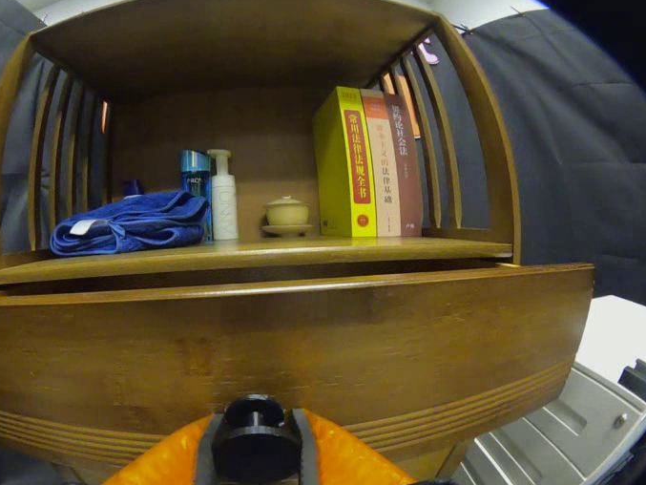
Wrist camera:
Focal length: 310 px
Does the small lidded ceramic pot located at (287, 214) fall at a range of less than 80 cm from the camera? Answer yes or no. Yes
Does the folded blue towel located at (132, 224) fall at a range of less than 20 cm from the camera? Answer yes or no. No
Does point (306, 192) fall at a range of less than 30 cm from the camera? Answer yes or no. No
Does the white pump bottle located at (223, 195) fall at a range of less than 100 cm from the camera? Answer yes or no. Yes
